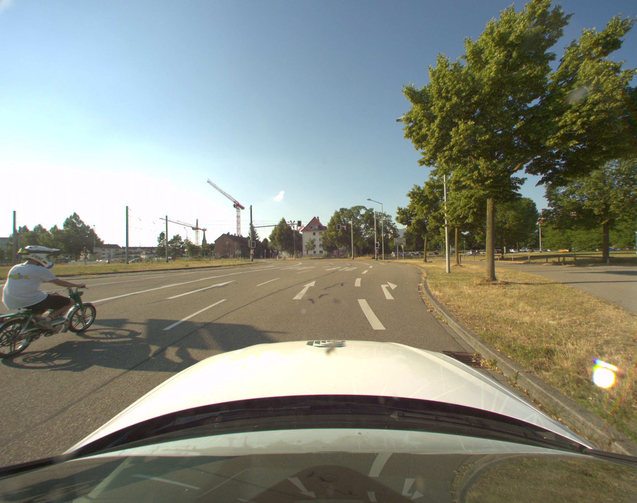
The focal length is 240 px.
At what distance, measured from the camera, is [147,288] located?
10583mm

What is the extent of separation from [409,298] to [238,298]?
5630 millimetres

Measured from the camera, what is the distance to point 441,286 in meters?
9.24

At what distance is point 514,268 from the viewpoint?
16223mm

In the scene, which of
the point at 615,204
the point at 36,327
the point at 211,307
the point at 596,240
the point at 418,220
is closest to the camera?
the point at 36,327

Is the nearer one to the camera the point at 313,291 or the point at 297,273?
the point at 313,291

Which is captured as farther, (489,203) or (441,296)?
(489,203)

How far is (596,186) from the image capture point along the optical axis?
14.5 m

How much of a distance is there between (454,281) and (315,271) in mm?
10443

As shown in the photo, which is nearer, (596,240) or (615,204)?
(615,204)

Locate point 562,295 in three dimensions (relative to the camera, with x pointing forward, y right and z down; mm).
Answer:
(7102, 7149, 1330)

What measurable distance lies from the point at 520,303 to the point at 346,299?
4558 mm

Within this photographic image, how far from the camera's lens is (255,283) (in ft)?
38.8

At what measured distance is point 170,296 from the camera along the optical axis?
860 cm

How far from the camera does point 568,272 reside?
1235 centimetres

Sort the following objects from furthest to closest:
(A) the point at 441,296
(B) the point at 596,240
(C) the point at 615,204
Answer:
1. (B) the point at 596,240
2. (C) the point at 615,204
3. (A) the point at 441,296

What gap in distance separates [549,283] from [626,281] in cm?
231

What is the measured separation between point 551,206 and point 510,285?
12.5 metres

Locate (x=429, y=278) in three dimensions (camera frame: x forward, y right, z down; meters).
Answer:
(11.82, 5.28, 1.38)

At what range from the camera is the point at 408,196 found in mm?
20205

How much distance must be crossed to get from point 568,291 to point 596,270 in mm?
7700

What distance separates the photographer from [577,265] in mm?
15875

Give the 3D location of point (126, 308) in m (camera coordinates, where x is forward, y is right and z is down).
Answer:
(6.69, -5.51, 1.63)
